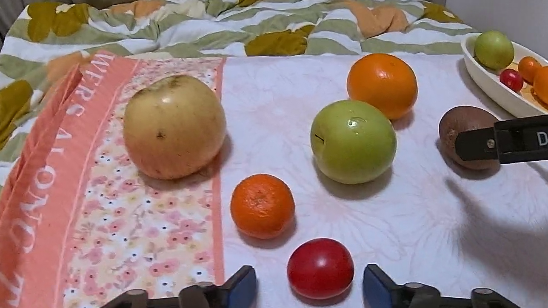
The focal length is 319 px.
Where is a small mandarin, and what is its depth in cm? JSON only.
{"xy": [261, 206], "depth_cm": 16.5}
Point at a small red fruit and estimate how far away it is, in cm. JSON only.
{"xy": [321, 268], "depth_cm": 14.9}
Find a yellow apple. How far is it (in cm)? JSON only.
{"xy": [173, 127], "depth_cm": 17.2}
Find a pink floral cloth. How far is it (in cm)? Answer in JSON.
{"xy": [394, 227], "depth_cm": 19.2}
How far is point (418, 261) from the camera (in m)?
0.178
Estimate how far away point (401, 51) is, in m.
0.748
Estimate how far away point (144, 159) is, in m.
0.178
